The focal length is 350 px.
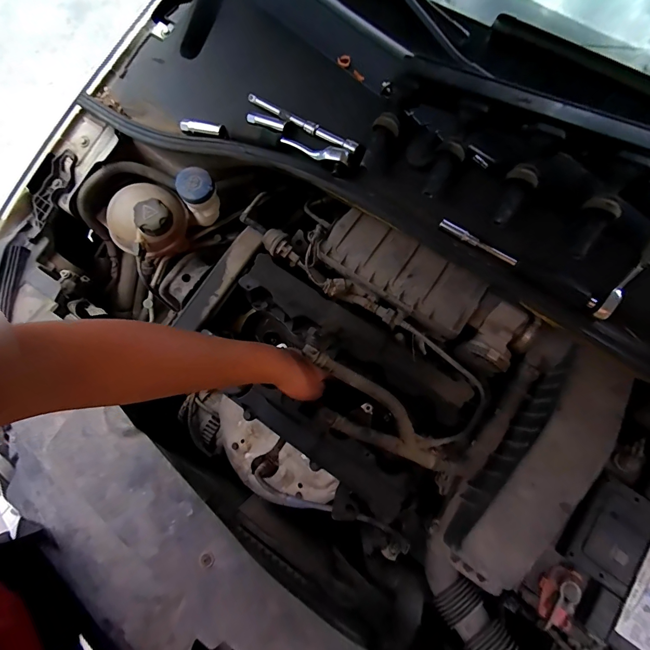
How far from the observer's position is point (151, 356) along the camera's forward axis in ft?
1.148

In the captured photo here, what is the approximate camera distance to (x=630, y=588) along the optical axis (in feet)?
1.425

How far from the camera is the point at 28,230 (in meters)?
0.587

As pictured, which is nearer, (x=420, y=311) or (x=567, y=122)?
(x=567, y=122)

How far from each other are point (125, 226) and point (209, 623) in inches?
23.74

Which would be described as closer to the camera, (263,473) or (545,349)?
(545,349)

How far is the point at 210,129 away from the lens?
1.699 feet

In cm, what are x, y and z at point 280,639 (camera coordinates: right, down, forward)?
(-5.5, 38.4, 43.2)

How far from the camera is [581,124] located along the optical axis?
1.172ft

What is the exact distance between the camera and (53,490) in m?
0.516

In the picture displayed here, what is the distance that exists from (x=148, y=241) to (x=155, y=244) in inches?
0.55

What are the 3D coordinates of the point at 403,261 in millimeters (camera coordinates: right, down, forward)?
(114, -92, 515)

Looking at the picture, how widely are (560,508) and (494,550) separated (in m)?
0.091

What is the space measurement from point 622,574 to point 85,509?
71.4cm

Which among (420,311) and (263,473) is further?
(263,473)

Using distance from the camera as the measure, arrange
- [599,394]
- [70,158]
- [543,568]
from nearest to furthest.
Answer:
[599,394] < [543,568] < [70,158]

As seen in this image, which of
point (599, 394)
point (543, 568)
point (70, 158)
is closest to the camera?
point (599, 394)

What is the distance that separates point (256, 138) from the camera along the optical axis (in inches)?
19.20

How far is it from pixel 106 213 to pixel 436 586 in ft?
2.665

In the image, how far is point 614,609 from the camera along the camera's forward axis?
429 millimetres

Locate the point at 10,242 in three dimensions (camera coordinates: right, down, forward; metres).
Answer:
(-0.513, -0.135, 0.578)

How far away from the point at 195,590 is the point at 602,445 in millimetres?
537

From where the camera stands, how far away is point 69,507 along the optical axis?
0.507m
